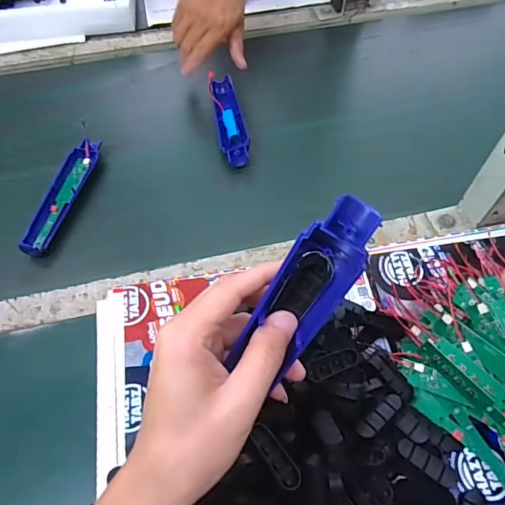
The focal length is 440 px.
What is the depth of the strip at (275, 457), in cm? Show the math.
Edge pixels: (255, 424), (297, 489)
Real size ~ 5.5 cm
Apparent size = sqrt((297 - 255)**2 + (489 - 424)**2) = 77 px
Distance = focal length * real size / apparent size = 440 * 5.5 / 77 = 31.4 cm
